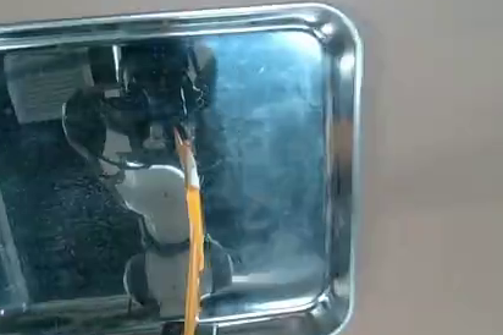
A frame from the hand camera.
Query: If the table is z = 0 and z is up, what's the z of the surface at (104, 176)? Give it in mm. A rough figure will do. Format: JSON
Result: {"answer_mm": 0}
